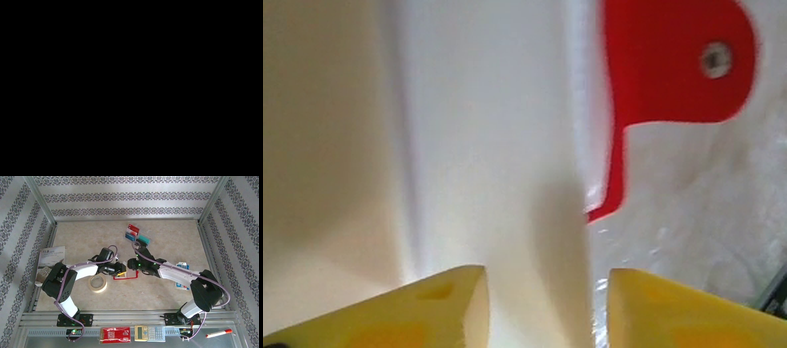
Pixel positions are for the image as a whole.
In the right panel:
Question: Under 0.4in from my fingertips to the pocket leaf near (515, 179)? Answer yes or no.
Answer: no

